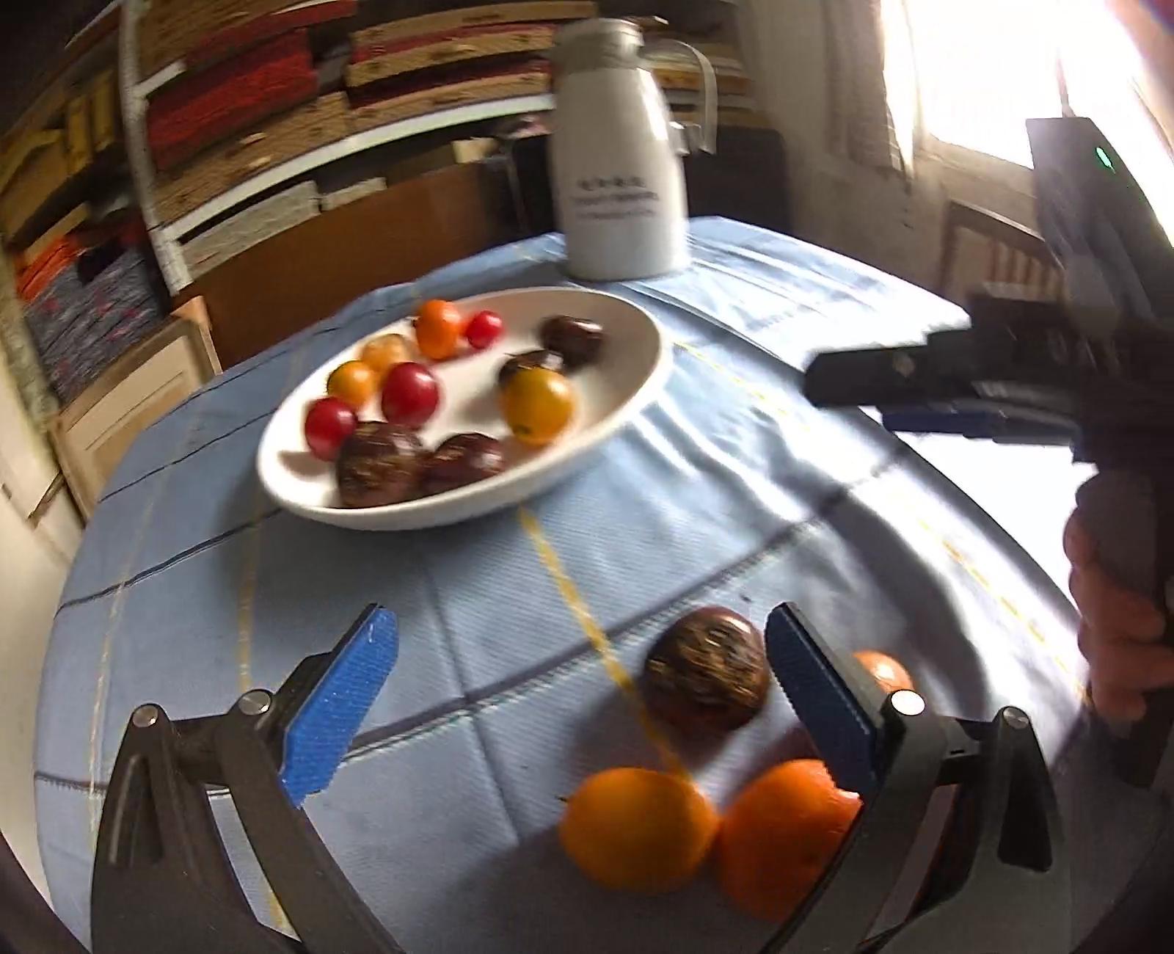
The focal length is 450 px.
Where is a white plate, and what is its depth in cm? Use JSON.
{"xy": [467, 382], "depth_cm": 29.7}
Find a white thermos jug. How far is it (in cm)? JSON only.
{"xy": [617, 144], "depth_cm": 34.2}
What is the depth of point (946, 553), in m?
0.15
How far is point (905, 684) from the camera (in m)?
0.10
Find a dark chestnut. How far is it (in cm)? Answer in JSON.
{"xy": [577, 339], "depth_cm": 26.4}
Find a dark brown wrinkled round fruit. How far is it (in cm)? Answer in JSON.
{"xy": [706, 674], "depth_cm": 11.8}
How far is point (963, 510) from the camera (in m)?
0.16
